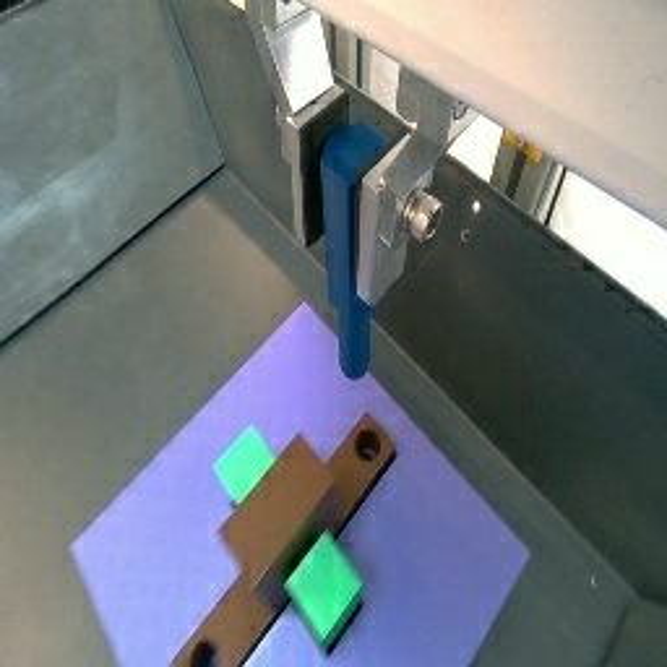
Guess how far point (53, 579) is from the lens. 33.2 cm
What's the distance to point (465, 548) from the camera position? 27.7 cm
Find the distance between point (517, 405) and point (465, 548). 10.5 cm
